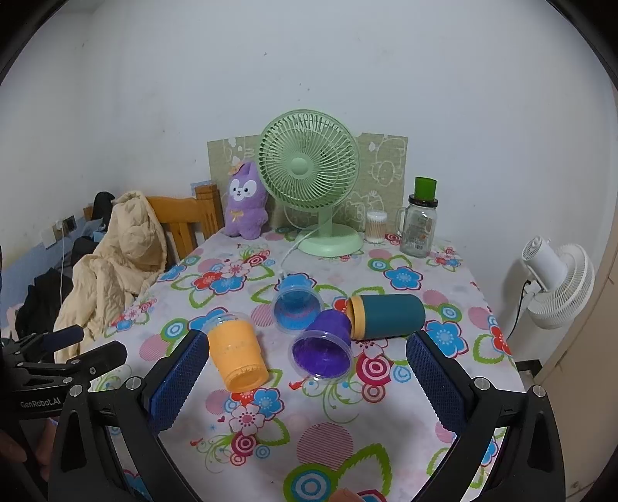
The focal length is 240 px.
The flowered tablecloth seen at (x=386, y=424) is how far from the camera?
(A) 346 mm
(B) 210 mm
B

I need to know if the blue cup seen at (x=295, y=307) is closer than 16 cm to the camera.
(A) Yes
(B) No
B

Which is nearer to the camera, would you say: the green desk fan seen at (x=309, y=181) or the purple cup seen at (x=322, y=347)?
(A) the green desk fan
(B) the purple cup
B

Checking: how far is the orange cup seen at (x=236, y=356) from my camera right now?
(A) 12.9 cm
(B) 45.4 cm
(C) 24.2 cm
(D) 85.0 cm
C

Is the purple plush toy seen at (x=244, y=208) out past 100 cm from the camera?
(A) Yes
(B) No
B

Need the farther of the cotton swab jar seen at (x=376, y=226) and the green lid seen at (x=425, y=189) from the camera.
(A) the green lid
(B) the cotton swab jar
B

